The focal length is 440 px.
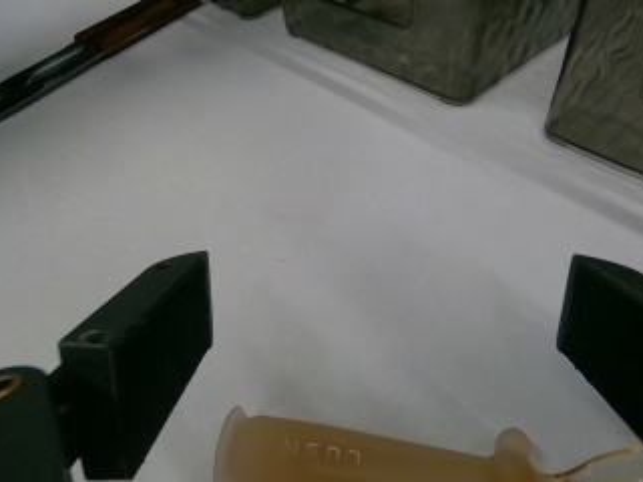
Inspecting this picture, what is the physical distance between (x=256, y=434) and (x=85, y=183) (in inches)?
6.42

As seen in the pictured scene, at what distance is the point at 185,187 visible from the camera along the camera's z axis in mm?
205

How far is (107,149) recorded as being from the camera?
23.4cm

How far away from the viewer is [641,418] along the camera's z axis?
73 mm

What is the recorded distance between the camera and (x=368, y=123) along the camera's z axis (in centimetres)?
22.2

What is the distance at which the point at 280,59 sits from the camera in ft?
0.91

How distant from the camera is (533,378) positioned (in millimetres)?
128

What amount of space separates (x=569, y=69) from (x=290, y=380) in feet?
0.54

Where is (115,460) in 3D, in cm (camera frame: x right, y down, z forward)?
(-3.0, 3.2, 6.4)

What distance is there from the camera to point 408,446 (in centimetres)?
10.9

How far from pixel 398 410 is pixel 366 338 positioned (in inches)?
1.01

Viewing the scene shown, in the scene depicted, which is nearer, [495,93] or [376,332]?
[376,332]

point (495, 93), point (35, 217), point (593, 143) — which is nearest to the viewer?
point (593, 143)

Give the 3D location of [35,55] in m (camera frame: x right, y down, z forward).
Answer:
(-0.205, -0.133, 0.321)

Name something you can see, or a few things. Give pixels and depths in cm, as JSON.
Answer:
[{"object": "brown handle", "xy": [137, 25], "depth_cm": 31.9}]

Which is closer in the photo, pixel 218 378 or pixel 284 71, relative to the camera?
pixel 218 378

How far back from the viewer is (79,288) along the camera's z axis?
0.567 feet

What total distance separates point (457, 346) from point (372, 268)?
0.04m
